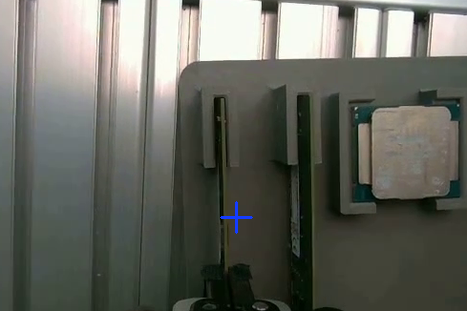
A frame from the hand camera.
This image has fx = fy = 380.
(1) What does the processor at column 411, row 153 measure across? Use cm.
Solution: 5.0cm
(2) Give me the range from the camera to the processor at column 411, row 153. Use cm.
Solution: 17.5cm
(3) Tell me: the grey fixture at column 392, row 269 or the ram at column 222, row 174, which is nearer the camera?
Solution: The ram
